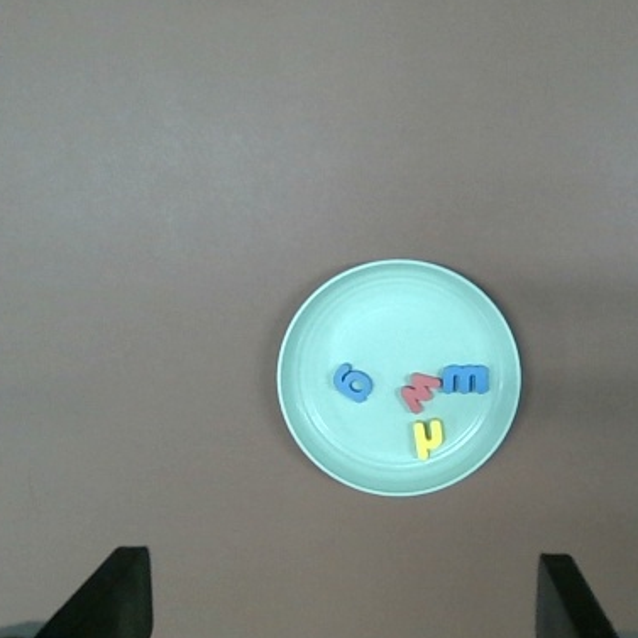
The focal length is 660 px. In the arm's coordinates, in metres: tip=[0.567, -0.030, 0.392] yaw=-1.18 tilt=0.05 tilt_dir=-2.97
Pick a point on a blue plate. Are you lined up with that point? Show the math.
Blue plate: pixel (388, 322)
Going straight down, the gripper lands at: (381, 346)
Error right in the picture ≈ 0.006 m
Error up in the picture ≈ 0.020 m
Picture right, in the arm's axes = (cos(yaw), sin(yaw)) = (cos(-1.18), sin(-1.18)) = (0.381, -0.925)
Picture up, in the arm's axes = (-sin(yaw), cos(yaw)) = (0.925, 0.381)
Move = error right * picture right + error up * picture up = 0.006 * (0.381, -0.925) + 0.020 * (0.925, 0.381) = (0.021, 0.002) m
Goal = tip + move = (0.567, -0.030) + (0.021, 0.002) = (0.588, -0.028) m
Length of the move = sqrt(0.021^2 + 0.002^2) = 0.021 m
Lined up (within 0.02 m)? 0.021 >= 0.02, so no
